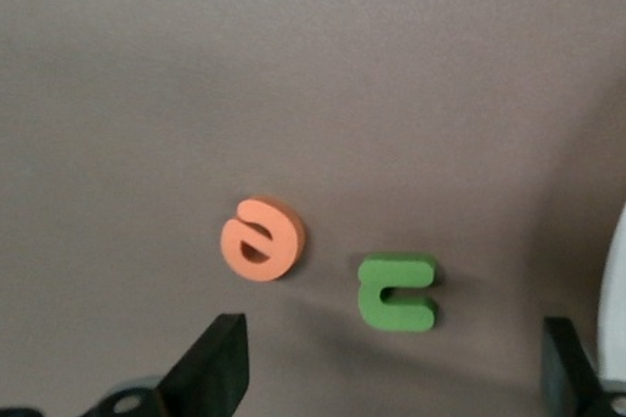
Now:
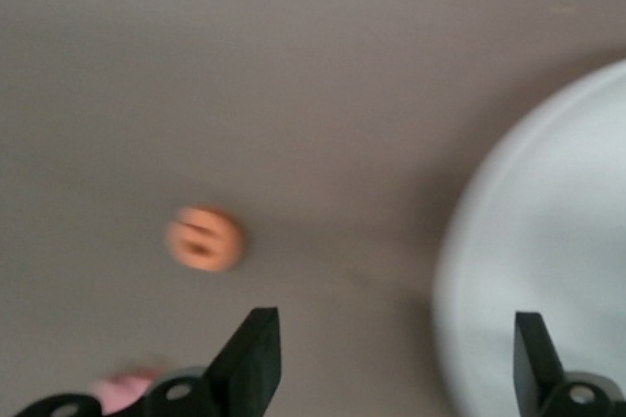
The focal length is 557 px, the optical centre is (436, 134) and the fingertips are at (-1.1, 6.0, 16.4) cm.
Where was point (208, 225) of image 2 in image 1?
[262, 220]
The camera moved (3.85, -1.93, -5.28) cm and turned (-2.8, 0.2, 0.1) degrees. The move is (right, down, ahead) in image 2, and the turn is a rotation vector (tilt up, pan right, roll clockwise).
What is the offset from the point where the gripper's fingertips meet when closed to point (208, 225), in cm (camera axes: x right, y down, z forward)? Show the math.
In image 1: (262, 220)
Lens distortion: small
Without the rotation = (262, 220) rotated by (2.8, -0.2, -0.1) degrees = (261, 193)
Parallax in x = 261 - 208 = 53 px
Pixels from centre = 261 - 436 = -175 px
Depth = (focal length * move right - pixels from centre * move ahead) / parallax = (557 * 3.85 - (-175) * (-5.28)) / 53 = (2144.45 - 924) / 53 = 1220.45 / 53 = 23.0 cm
Right of the camera = (x - centre x) * depth / focal length = (208 - 436) * 23.0 / 557 = -9.4 cm
Down from the camera = (y - centre y) * depth / focal length = (225 - 134) * 23.0 / 557 = 3.8 cm
From the fingertips = (right, down, depth) - fingertips = (-9.4, 3.8, 23.0) - (-1.1, 6.0, 16.4) = (-8.3, -2.2, 6.6) cm
Between the fingers? no
